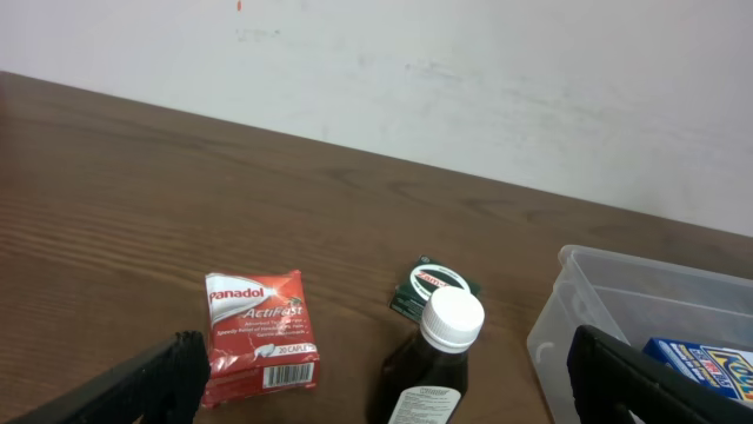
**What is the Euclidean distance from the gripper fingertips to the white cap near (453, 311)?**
0.108 m.

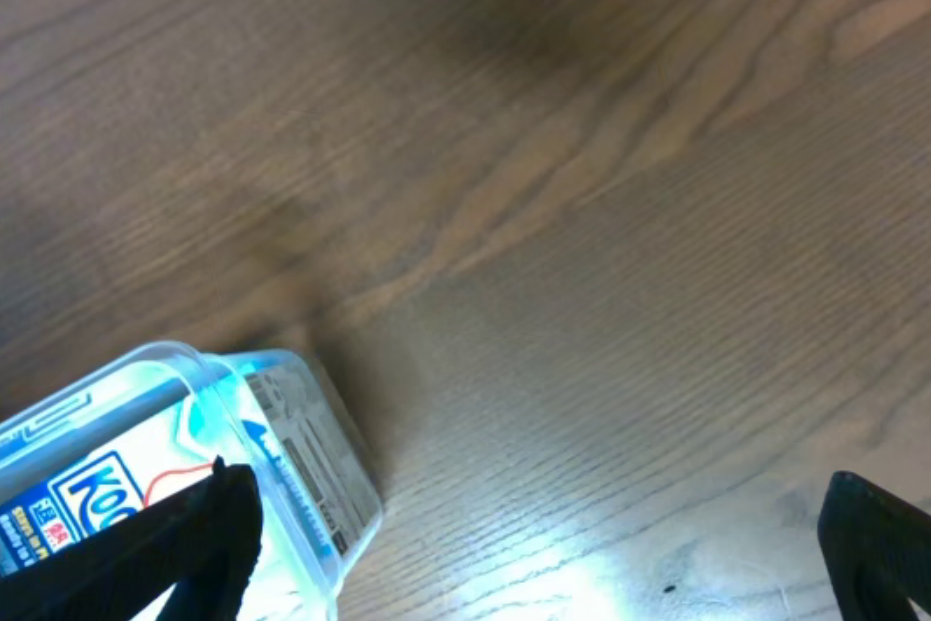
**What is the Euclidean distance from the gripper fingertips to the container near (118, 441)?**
0.280 m.

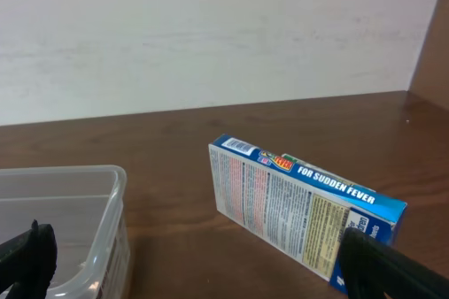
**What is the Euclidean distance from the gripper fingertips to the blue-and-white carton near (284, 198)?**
0.176 m.

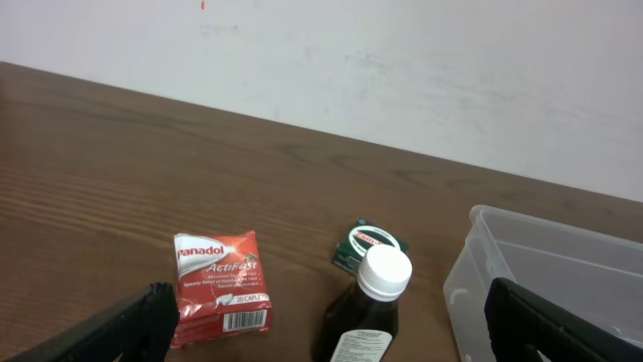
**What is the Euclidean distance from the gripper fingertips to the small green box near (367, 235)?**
0.259 m.

